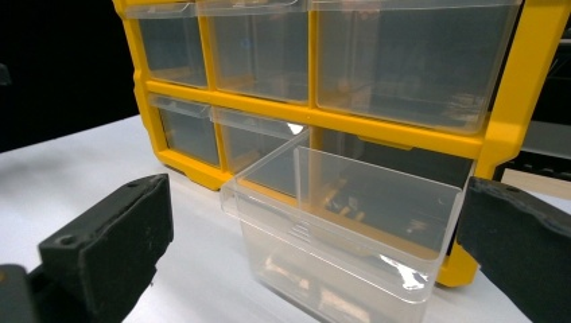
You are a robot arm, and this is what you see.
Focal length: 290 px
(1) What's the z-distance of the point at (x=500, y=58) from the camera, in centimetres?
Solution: 15.4
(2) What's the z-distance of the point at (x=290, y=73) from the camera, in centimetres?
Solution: 23.8
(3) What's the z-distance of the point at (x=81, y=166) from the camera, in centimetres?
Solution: 43.3
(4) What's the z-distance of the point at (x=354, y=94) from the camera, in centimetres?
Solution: 21.0
